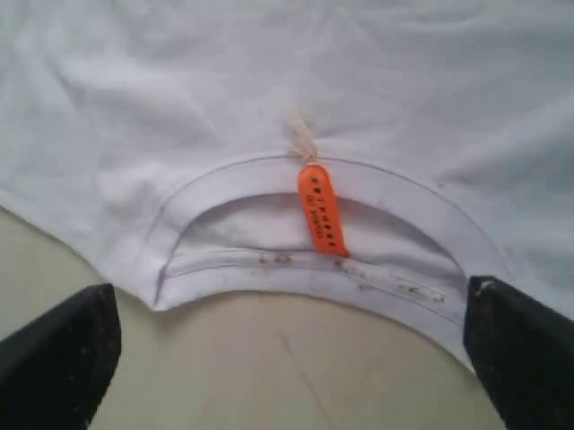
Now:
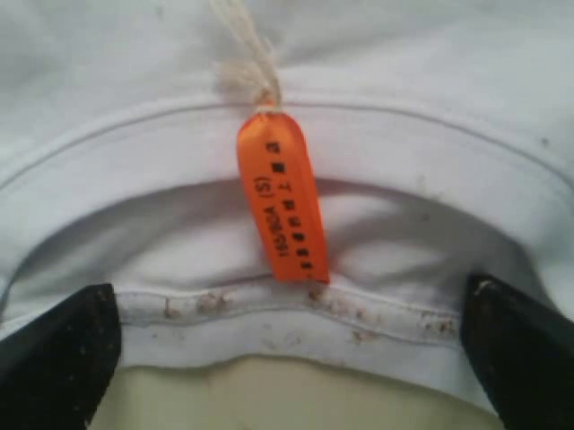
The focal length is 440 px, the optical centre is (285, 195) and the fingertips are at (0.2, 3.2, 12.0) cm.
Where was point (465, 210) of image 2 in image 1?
[404, 219]
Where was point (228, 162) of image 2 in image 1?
[291, 184]
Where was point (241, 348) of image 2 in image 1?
[297, 288]
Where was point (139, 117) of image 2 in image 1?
[247, 160]
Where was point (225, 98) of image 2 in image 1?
[288, 154]
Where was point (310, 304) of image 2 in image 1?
[336, 268]
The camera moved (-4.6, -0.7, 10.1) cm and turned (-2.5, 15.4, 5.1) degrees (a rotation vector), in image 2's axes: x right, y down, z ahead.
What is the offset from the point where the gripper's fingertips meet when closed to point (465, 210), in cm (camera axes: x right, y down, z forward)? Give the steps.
Same point in image 1: (404, 219)
Lens distortion: small
With the camera's turn undone = (404, 219) rotated by (2.5, -15.4, -5.1) degrees = (284, 194)
Disparity in x = 284 − 465 = -181 px
Pixels from centre = 284 − 285 = -1 px
Depth = (focal length × move right − pixels from centre × move ahead) / disparity = (440 × (-4.6) − (-1) × 10.1) / (-181) = (-2024 − (-10.1)) / (-181) = -2013.9 / (-181) = 11.1 cm
Right of the camera = (x − centre x) × depth / focal length = (465 − 285) × 11.1 / 440 = 4.5 cm
Down from the camera = (y − centre y) × depth / focal length = (210 − 195) × 11.1 / 440 = 0.4 cm
Offset = (right, down, depth) − fingertips = (4.5, 0.4, 11.1) − (0.2, 3.2, 12.0) = (4.3, -2.8, -0.9) cm
Between the fingers? no
